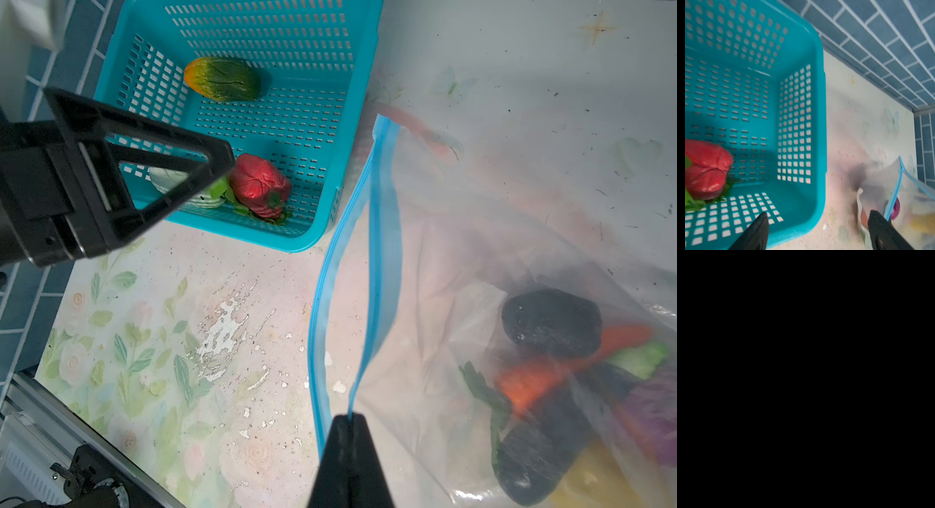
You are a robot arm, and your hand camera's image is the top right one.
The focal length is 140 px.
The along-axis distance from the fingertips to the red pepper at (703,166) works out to 2.5in.
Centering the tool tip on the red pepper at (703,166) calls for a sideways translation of 4.9in left.
